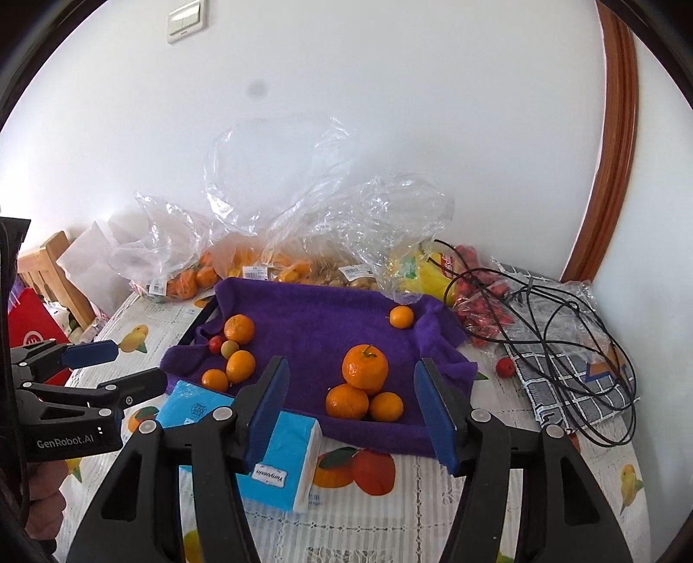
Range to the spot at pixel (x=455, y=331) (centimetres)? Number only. 33.5
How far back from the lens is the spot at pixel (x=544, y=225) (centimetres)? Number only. 42.6
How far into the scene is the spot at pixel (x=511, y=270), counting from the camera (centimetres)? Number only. 45.9
